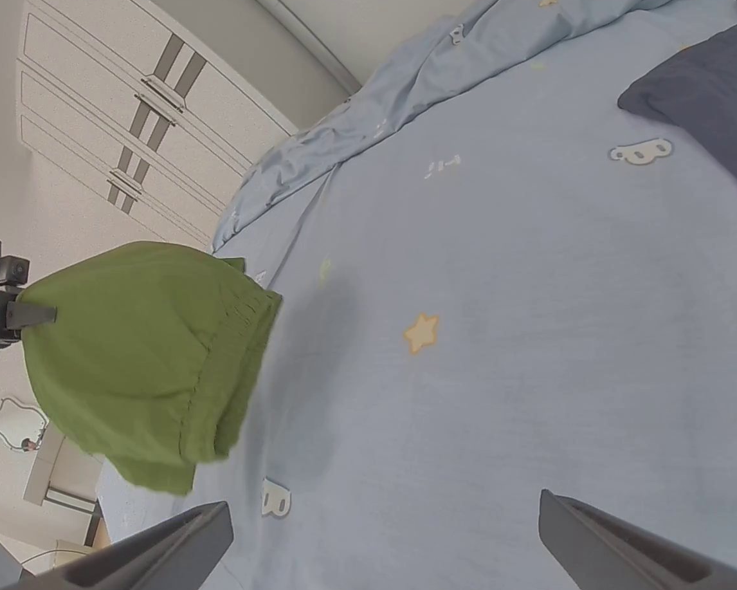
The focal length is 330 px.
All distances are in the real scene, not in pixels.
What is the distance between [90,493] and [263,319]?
3.70m

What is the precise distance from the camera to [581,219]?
0.730 feet

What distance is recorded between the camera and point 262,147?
1418 millimetres

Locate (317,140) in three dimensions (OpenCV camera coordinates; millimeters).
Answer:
(-120, -367, 763)

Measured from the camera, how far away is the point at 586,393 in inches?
6.06

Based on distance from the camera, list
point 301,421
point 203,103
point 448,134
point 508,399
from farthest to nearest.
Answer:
point 203,103, point 448,134, point 301,421, point 508,399

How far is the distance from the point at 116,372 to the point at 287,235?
0.46m

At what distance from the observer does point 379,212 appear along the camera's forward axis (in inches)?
17.41

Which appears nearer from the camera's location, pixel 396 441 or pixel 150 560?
pixel 150 560

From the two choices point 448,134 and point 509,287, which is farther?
point 448,134

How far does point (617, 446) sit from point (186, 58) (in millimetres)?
1634

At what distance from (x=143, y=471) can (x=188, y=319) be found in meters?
0.15

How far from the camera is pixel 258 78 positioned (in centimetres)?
120.9

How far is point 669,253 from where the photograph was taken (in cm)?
16.2

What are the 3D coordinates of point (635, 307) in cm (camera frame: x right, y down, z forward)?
(15.4, 0.3, 16.1)

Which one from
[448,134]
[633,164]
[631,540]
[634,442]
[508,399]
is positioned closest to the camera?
[631,540]

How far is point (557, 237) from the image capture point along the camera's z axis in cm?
22.9

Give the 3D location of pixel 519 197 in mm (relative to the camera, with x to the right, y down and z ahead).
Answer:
(133, -89, 280)

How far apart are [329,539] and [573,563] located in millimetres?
198

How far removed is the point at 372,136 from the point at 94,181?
7.346 ft

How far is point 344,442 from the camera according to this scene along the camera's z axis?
0.25 m

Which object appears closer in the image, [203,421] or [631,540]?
[631,540]

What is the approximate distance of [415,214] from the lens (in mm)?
376
